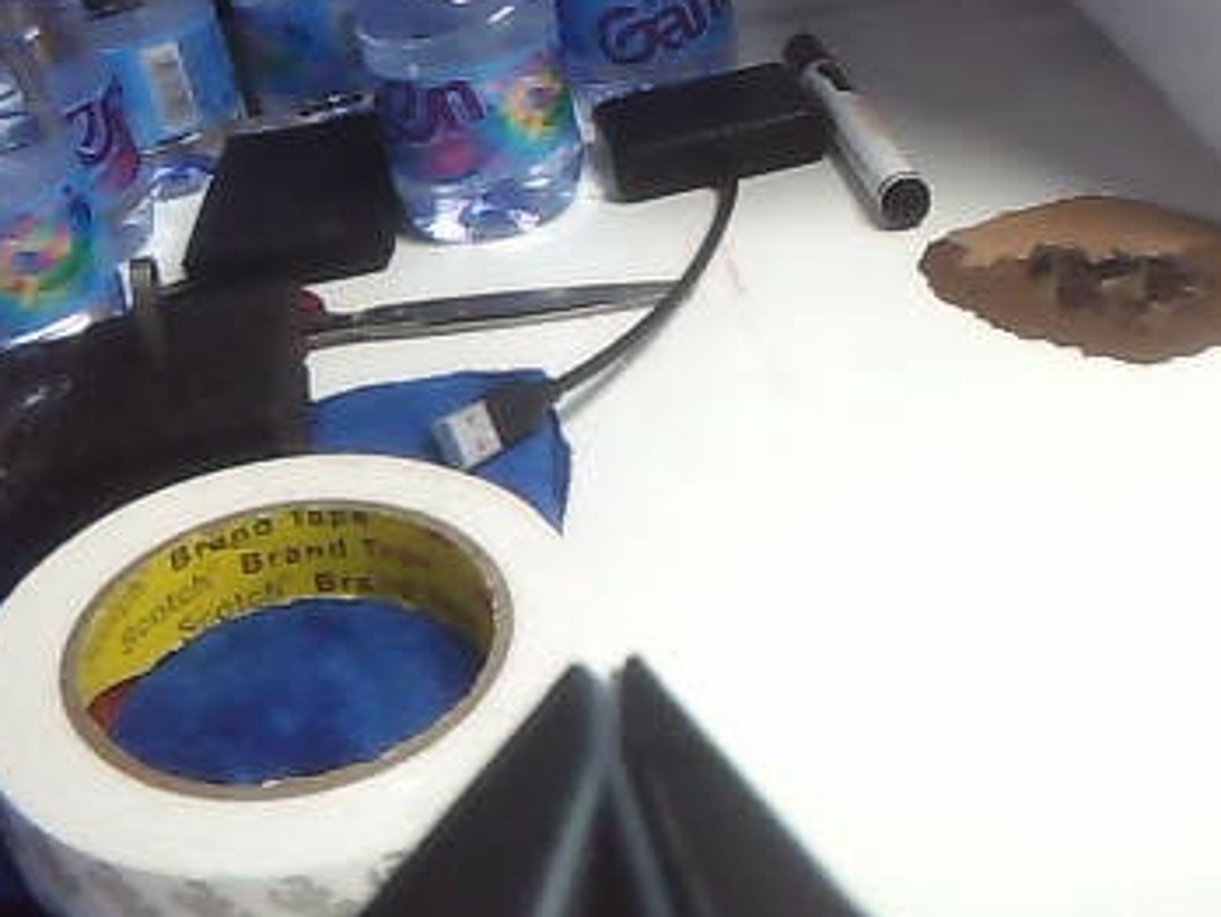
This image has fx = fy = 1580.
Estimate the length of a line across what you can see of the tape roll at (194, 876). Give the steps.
Physical span ≈ 11.5 cm
Opposite edges: (50, 907), (433, 466)
Apparent span = √((433 − 50)² + (907 − 466)²) = 584 px
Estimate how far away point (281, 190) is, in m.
0.57
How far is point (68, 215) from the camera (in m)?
0.49
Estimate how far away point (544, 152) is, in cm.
53.4
